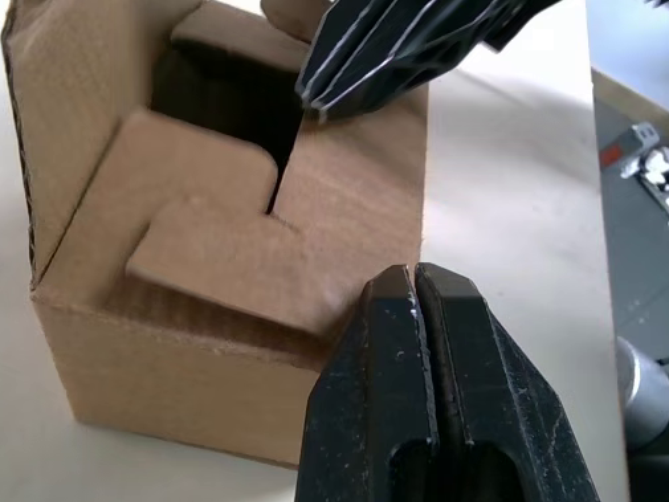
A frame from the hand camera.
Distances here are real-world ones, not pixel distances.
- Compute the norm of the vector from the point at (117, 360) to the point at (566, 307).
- 18.8 cm.
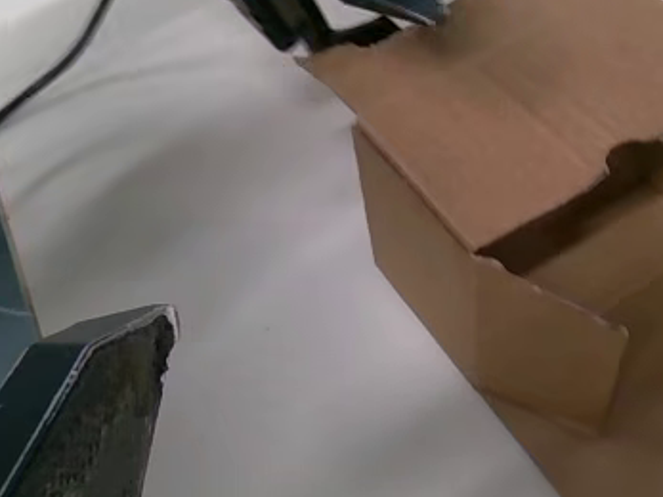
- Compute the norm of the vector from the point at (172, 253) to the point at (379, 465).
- 12.9 cm.
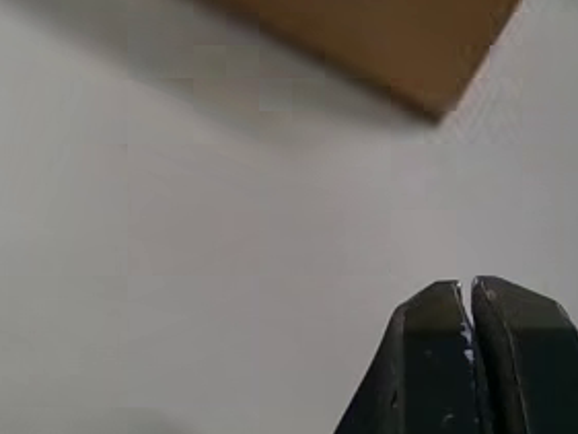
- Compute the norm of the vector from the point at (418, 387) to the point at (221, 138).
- 8.9 cm.
